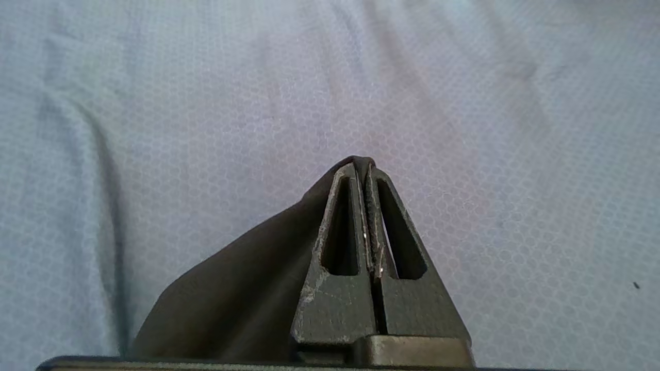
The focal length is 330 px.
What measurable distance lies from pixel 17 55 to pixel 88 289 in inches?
8.86

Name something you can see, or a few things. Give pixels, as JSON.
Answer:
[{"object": "garment", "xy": [232, 299]}]

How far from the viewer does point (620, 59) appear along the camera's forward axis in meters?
0.295

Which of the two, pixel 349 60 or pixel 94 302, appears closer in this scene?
pixel 94 302

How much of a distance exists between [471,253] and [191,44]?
28.6cm

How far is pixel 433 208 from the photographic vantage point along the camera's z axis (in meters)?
0.229

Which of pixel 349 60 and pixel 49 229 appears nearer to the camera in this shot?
pixel 49 229

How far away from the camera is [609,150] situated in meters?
0.251

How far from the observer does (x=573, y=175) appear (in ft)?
0.792

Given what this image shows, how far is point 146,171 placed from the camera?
0.236m

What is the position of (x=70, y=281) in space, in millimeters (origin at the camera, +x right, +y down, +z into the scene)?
(-155, 56, 195)

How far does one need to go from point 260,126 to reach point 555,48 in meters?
0.274

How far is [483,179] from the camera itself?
241 millimetres

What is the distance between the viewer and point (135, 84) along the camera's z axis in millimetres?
271

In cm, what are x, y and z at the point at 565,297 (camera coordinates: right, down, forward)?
(14.3, 6.8, 20.1)

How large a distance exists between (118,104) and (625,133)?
40.1 centimetres

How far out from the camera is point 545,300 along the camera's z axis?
0.657ft
